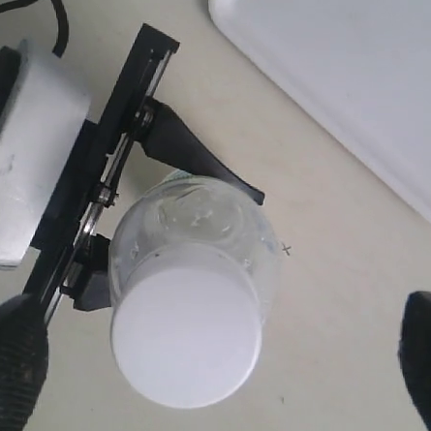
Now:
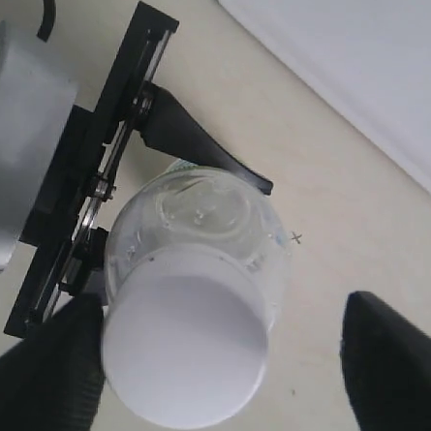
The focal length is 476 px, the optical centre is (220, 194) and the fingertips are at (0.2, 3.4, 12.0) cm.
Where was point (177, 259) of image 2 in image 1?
[180, 254]
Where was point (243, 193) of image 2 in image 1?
[238, 200]
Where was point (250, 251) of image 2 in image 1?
[243, 256]
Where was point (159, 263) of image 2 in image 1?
[163, 259]
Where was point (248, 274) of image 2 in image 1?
[243, 271]
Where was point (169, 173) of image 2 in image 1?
[169, 182]
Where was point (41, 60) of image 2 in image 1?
[60, 75]
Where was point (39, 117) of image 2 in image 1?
[56, 126]
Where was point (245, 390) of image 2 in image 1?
[239, 373]
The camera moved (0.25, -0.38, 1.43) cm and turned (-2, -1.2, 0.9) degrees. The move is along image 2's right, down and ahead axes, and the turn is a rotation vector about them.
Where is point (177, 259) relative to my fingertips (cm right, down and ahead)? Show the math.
Same point in image 1: (180, 254)
Lens distortion: small
Corrected for the turn = (180, 254) rotated by (2, 1.2, -0.9) degrees = (191, 238)
Parallax in y = 238 − 259 = -21 px
Pixels from centre = 238 − 194 = 44 px
Depth = (focal length × move down − pixels from centre × move ahead) / parallax = (476 × (-0.38) − 44 × 1.43) / (-21) = (-180.88 − 62.92) / (-21) = -243.8 / (-21) = 11.6 cm
Right of the camera = (x − centre x) × depth / focal length = (177 − 220) × 11.6 / 476 = -1.0 cm
Down from the camera = (y − centre y) × depth / focal length = (259 − 194) × 11.6 / 476 = 1.6 cm
From the fingertips = (right, down, depth) − fingertips = (-1.0, 1.6, 11.6) − (0.2, 3.4, 12.0) = (-1.2, -1.8, -0.4) cm
Would the fingertips close on that exact spot? maybe
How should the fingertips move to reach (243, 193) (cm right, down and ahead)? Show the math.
Same point in image 1: (238, 200)
Lens distortion: small
Corrected for the turn = (238, 200) rotated by (2, 1.2, -0.9) degrees = (248, 183)
Parallax in y = 183 − 193 = -10 px
Pixels from centre = 183 − 194 = -11 px
Depth = (focal length × move down − pixels from centre × move ahead) / parallax = (476 × (-0.38) − (-11) × 1.43) / (-10) = (-180.88 − (-15.73)) / (-10) = -165.15 / (-10) = 16.5 cm
Right of the camera = (x − centre x) × depth / focal length = (243 − 220) × 16.5 / 476 = 0.8 cm
Down from the camera = (y − centre y) × depth / focal length = (193 − 194) × 16.5 / 476 = 0.0 cm
From the fingertips = (right, down, depth) − fingertips = (0.8, 0.0, 16.5) − (0.2, 3.4, 12.0) = (0.6, -3.4, 4.5) cm
Would the fingertips close on that exact spot? no
